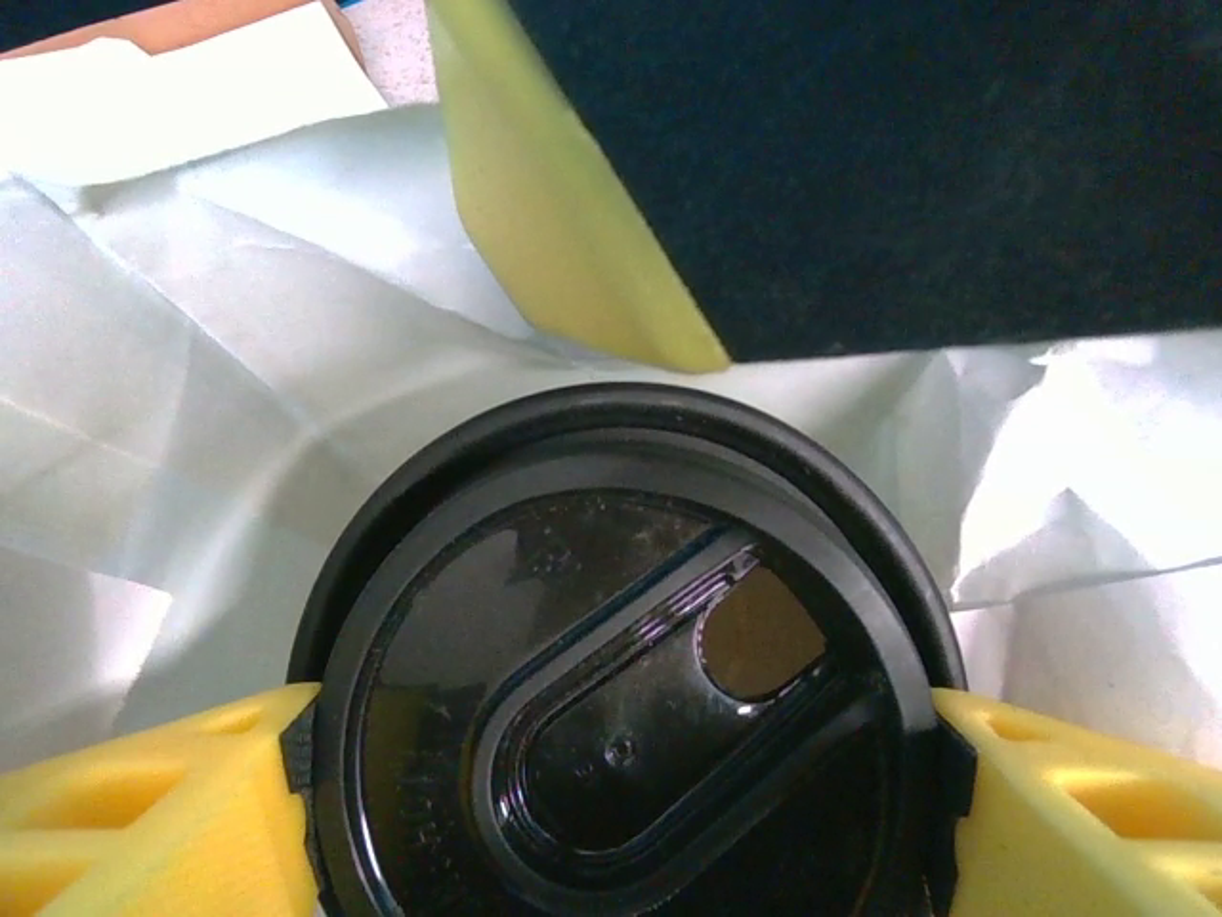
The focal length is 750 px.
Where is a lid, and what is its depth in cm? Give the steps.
Location: (625, 644)
Opposite edges: (294, 650), (955, 650)
Span in pixels = 955 − 294 = 661 px
Physical span ≈ 8.0 cm
Distance = focal length × physical span ÷ span in pixels = 750 × 8.0 ÷ 661 = 9.1 cm
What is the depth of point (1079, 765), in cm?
6.9
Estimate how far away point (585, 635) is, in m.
0.086
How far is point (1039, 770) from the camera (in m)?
0.068
